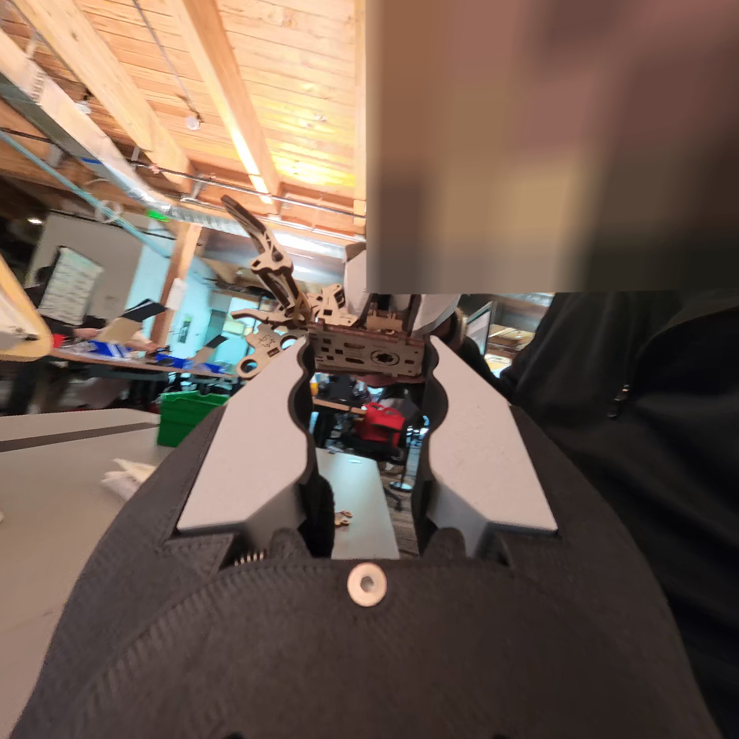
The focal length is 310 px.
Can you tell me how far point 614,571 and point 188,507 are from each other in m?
0.082

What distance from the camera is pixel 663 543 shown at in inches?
7.19

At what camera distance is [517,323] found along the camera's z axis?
486.9cm

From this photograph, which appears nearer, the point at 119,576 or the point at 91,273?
the point at 119,576

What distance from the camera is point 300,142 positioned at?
136.36 inches

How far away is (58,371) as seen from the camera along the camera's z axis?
2048 mm

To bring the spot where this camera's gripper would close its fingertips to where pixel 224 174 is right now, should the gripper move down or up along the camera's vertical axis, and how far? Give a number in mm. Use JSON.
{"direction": "up", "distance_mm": 2690}

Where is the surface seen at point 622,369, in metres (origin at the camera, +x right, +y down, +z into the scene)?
(0.207, 0.000, 0.254)

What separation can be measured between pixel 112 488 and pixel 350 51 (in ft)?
10.956

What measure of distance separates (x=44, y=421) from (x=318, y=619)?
2.836 feet

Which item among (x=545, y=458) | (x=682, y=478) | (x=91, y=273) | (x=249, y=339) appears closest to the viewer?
(x=545, y=458)

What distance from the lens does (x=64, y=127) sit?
2.792 meters

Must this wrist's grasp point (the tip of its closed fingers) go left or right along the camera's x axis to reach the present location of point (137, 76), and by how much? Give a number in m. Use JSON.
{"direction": "left", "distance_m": 2.275}

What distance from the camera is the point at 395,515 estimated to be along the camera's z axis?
2.454 meters

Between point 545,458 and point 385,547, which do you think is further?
point 385,547

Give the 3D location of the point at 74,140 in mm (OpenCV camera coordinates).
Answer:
(-2793, -2170, 2935)

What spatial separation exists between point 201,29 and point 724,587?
138.29 inches

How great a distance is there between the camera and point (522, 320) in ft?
15.947

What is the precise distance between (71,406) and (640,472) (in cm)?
473.6

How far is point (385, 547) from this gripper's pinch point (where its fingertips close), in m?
0.352

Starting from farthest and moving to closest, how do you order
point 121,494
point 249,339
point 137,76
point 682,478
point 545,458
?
point 137,76 > point 121,494 > point 682,478 > point 249,339 > point 545,458

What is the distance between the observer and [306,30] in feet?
7.699

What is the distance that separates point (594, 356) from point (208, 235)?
18.625ft

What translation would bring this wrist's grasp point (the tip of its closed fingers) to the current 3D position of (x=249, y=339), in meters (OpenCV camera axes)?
(-0.061, 0.000, 0.005)

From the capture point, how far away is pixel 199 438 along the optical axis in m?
0.081

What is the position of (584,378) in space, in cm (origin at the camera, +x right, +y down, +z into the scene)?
(19.3, 0.8, 27.8)

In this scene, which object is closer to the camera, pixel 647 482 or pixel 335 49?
pixel 647 482
